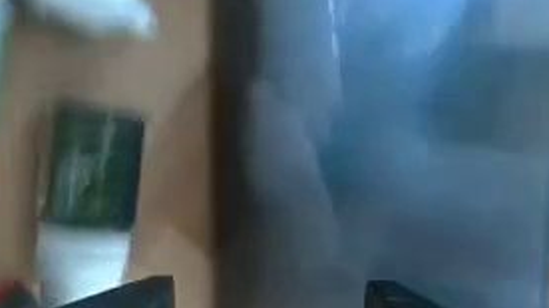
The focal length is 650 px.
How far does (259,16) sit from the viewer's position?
5.60 inches

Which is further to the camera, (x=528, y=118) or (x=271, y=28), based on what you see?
(x=271, y=28)

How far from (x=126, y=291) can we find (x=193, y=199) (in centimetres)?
5.8

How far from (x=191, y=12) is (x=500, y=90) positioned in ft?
0.234

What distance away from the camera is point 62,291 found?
0.408 ft

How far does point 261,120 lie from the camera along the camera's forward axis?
14.5cm

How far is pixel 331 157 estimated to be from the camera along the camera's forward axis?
0.130m

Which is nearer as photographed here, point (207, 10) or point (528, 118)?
point (528, 118)

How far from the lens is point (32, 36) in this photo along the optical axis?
4.73 inches

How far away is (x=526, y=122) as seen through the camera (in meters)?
0.102

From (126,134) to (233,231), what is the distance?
42 mm

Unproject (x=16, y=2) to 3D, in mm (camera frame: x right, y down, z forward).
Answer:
(-47, -28, 116)

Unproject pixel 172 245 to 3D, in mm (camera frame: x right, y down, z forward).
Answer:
(-24, 21, 148)

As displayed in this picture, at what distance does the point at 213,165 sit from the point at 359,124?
0.044m

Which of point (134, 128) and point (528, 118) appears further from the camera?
point (134, 128)

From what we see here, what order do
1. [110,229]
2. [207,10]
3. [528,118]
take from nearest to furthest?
1. [528,118]
2. [110,229]
3. [207,10]

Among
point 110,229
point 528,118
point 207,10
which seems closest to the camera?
point 528,118

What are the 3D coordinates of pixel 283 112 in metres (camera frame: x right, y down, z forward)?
(0.002, -0.009, 0.139)

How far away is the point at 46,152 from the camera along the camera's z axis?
0.404 feet

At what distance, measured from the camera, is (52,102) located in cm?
12.4

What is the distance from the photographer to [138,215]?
14.1cm

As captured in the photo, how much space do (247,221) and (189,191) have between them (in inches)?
0.60

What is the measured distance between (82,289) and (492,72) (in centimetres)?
8.5
